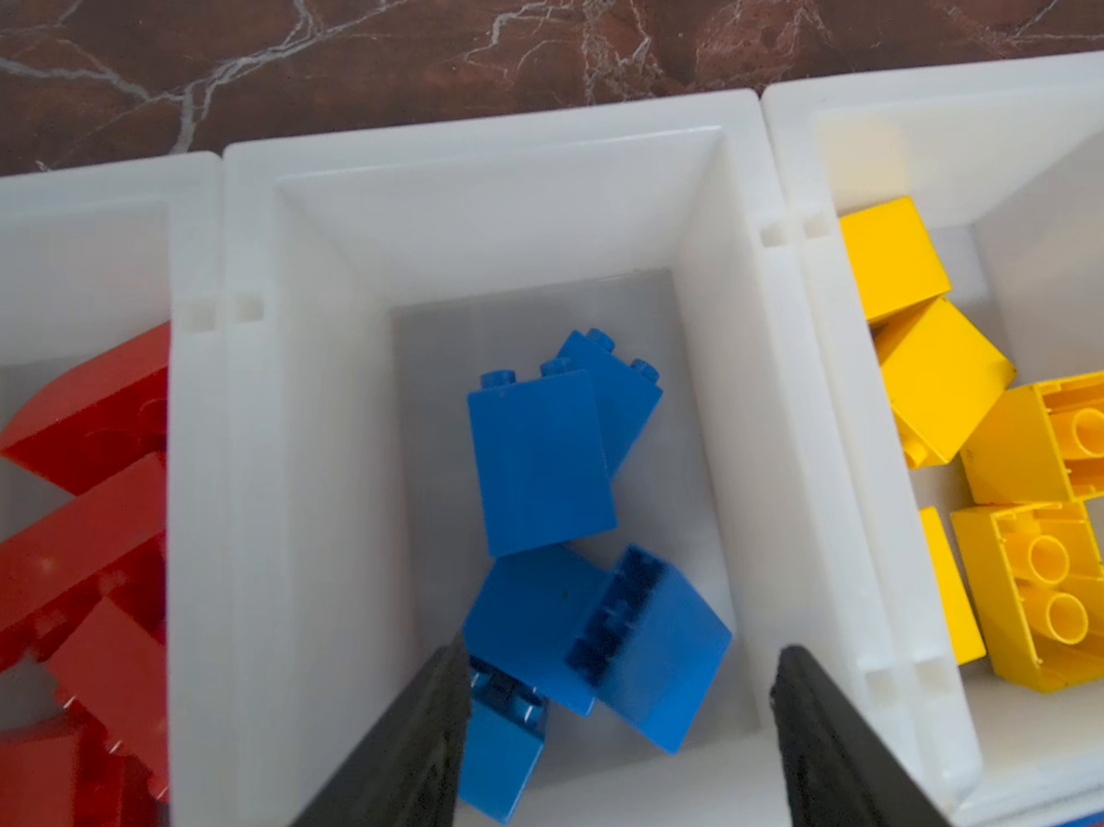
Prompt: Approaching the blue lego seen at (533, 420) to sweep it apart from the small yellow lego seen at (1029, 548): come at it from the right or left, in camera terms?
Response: right

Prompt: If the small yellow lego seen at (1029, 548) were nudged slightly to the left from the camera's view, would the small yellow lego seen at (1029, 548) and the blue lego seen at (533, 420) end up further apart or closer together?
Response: closer together

